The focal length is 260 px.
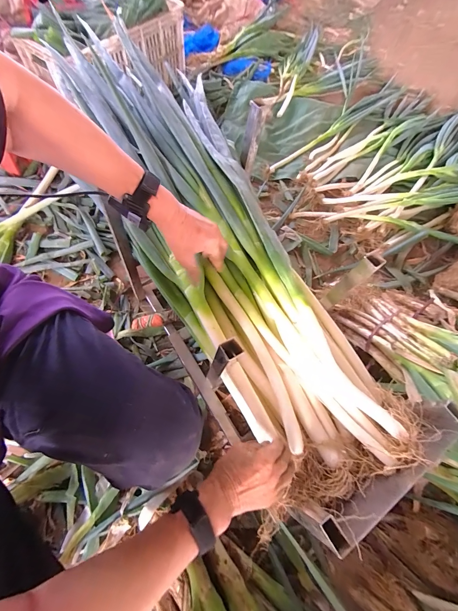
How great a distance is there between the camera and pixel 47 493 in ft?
1.846

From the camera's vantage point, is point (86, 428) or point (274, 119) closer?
point (86, 428)

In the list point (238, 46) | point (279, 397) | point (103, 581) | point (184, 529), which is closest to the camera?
point (103, 581)

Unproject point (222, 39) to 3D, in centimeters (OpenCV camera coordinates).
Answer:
(-4.4, -133.8, 134.5)

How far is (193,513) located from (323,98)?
1.645 m

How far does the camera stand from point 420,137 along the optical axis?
121.0 cm

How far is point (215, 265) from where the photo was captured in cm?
46.3

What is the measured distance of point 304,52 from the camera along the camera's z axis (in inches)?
54.60

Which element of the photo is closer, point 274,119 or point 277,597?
point 277,597

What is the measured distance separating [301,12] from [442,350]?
2.143 metres

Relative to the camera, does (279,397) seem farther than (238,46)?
No

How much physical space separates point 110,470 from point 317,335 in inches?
14.89

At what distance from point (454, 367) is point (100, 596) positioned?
0.703 metres

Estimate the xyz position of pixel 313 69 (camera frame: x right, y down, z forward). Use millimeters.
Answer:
(408, -1165, 1355)

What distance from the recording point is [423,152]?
1.154m

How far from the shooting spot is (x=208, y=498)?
1.069 ft

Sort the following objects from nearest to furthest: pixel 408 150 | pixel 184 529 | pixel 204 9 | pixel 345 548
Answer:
pixel 184 529 → pixel 345 548 → pixel 408 150 → pixel 204 9

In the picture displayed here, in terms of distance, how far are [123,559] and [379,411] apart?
16.17 inches

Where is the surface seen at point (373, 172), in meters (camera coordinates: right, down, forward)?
(0.553, -0.516, 1.080)

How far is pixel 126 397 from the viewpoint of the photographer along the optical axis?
10.87 inches

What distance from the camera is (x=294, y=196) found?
41.14 inches

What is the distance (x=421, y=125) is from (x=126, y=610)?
5.470 feet

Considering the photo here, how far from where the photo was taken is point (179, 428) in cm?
26.7
